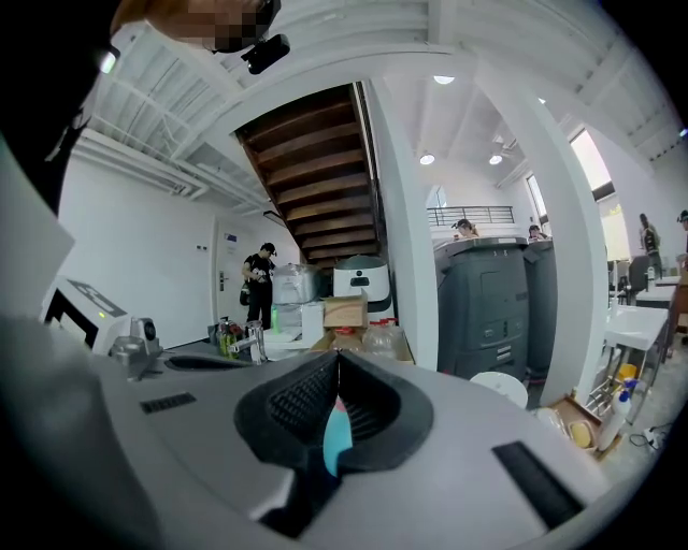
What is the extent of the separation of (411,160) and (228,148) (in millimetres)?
1864

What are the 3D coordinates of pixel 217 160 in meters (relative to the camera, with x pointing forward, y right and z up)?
(1.490, -1.602, 1.412)

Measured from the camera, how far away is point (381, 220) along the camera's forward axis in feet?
7.994

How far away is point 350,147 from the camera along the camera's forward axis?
143.7cm

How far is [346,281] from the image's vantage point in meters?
1.423

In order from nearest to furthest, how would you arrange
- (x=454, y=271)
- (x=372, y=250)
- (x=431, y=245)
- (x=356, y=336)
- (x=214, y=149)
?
(x=431, y=245) < (x=454, y=271) < (x=356, y=336) < (x=214, y=149) < (x=372, y=250)

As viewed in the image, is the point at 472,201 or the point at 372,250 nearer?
the point at 372,250

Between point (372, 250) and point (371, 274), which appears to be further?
point (372, 250)

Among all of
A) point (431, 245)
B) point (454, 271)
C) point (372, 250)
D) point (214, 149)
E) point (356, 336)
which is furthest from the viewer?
point (372, 250)

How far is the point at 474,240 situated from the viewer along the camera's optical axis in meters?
0.672

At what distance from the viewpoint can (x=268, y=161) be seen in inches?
58.45

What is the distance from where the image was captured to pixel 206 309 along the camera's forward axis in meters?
2.023

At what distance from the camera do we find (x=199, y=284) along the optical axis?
194.4cm

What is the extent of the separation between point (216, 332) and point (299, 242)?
1701mm

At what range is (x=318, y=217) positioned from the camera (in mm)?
2159

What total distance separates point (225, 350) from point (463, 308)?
1123mm

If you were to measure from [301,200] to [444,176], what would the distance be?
578.1 centimetres

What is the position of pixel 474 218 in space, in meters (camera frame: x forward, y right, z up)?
(4.995, 4.875, 2.028)

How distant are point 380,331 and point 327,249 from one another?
1831 mm

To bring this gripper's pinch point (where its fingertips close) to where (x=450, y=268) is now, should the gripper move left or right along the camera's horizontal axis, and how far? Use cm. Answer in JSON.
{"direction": "right", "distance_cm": 57.7}

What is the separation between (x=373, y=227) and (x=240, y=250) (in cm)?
244.0

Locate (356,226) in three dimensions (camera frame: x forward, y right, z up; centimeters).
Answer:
(215.1, 15.6, 63.0)

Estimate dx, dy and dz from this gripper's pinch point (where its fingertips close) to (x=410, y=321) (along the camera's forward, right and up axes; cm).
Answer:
(73.3, 36.6, -21.9)

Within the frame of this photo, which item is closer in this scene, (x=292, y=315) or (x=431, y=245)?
(x=431, y=245)

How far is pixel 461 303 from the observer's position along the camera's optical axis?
2.414ft

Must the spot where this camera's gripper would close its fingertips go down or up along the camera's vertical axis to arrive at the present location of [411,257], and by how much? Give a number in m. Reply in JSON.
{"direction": "up", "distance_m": 0.121}

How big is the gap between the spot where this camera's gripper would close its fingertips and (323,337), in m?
1.068
